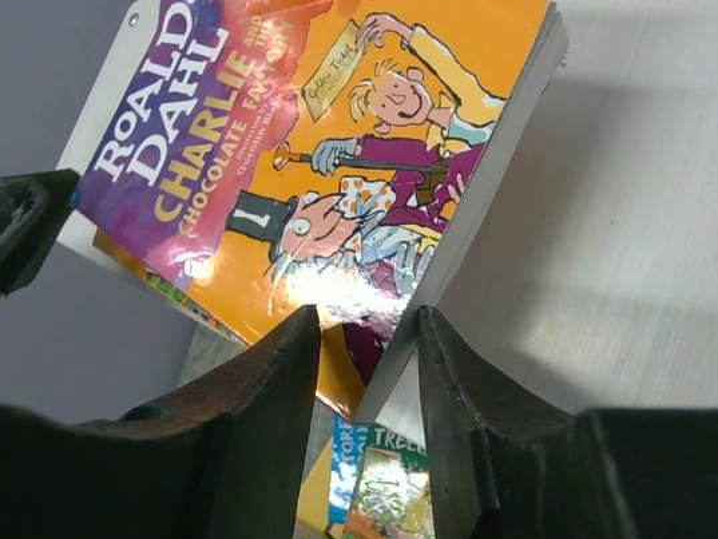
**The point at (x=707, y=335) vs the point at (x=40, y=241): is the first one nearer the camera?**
Yep

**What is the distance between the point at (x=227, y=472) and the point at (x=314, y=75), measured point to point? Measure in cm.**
14.2 cm

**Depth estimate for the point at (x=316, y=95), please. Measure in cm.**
17.6 cm

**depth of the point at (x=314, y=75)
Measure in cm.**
17.8 cm

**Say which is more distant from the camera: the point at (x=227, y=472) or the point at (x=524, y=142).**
The point at (x=524, y=142)

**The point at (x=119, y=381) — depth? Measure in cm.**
78.0 cm

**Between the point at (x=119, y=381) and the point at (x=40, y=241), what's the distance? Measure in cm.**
57.2 cm

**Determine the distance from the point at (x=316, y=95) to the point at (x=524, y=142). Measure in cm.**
7.4 cm

